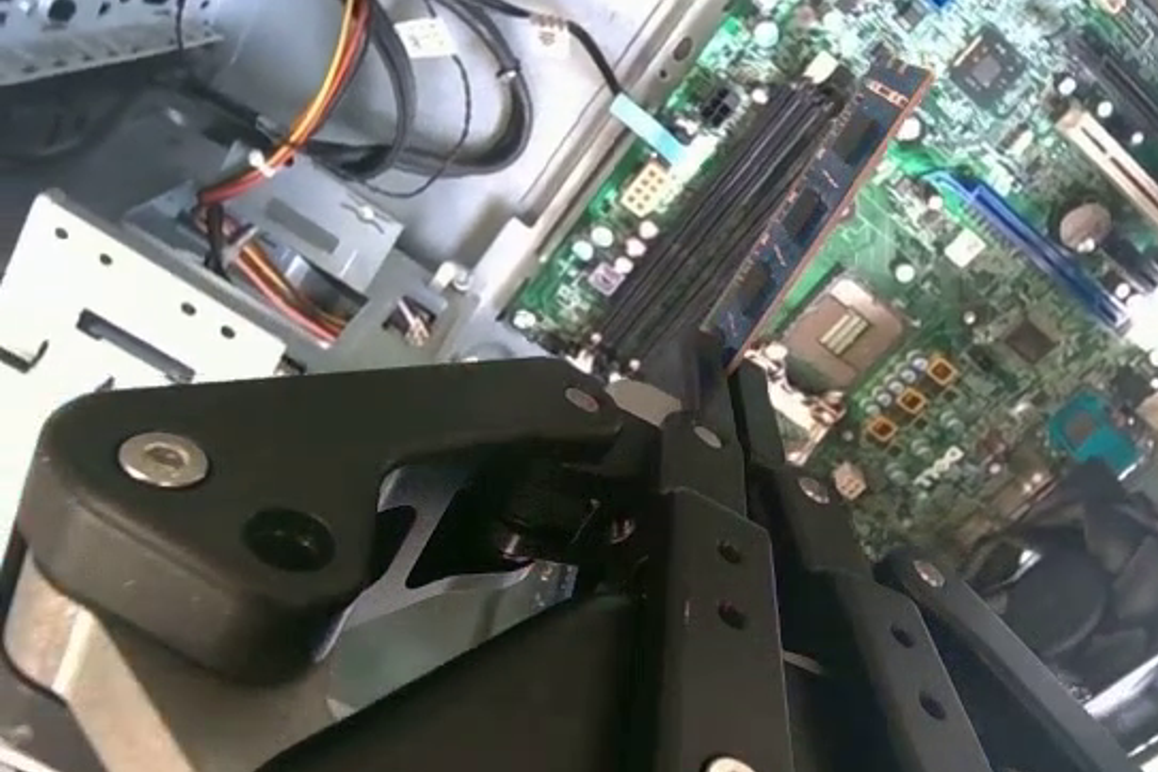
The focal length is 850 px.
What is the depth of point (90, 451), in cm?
6.7
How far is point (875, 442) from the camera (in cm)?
39.1
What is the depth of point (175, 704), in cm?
6.3
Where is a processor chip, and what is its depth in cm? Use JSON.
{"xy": [988, 69], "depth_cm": 31.2}
